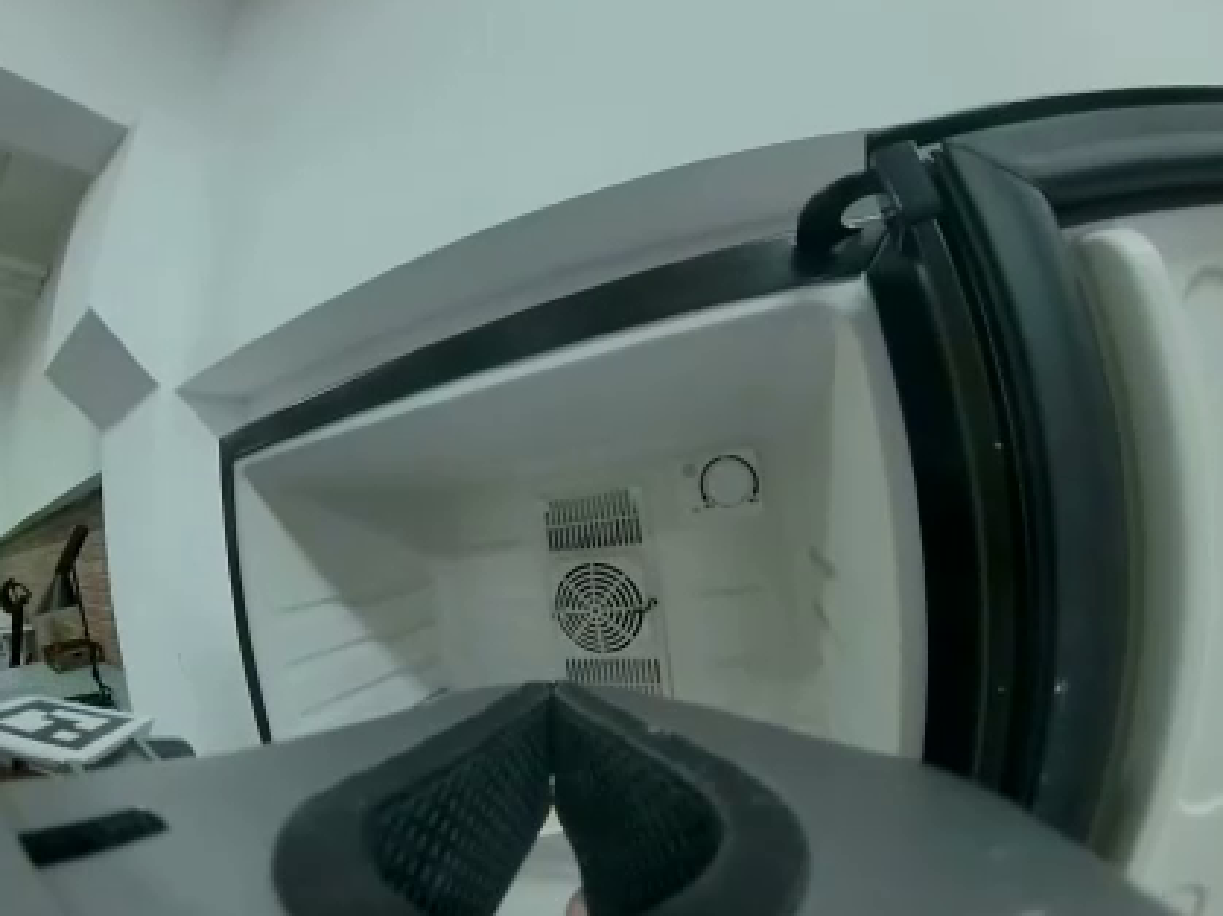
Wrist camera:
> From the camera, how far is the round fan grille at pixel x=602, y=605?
about 14.4 inches
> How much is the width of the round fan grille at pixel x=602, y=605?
about 3.2 inches
